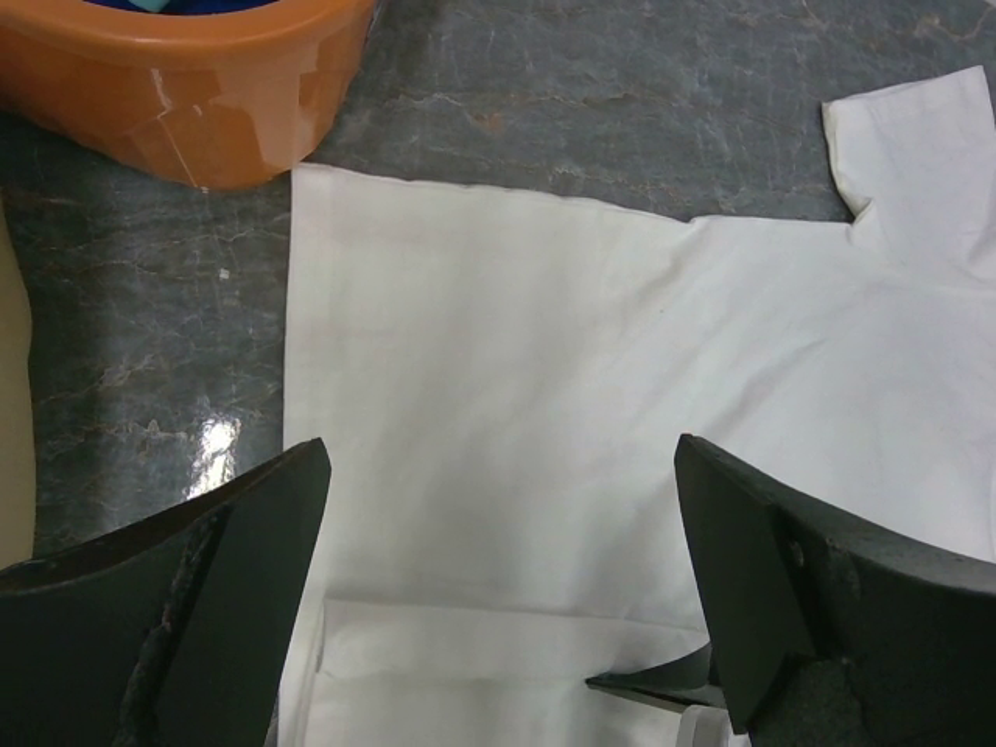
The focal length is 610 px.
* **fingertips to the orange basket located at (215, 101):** 153 mm.
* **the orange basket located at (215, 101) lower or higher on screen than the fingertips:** Higher.
